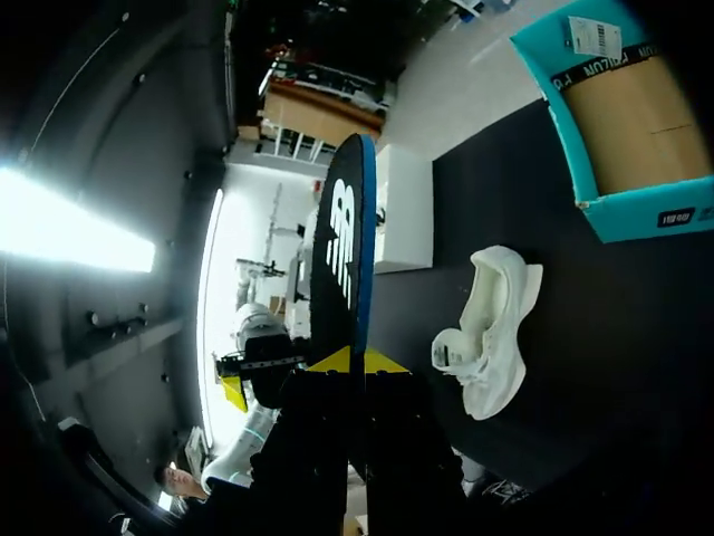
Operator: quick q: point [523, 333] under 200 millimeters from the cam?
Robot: No.
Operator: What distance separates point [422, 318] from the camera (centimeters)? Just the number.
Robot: 56.8
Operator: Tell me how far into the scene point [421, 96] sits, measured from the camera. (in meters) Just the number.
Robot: 2.090
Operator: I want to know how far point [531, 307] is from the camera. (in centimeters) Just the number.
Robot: 29.2
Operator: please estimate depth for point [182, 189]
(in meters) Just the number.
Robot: 3.686
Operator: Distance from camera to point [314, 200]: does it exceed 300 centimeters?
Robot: Yes.
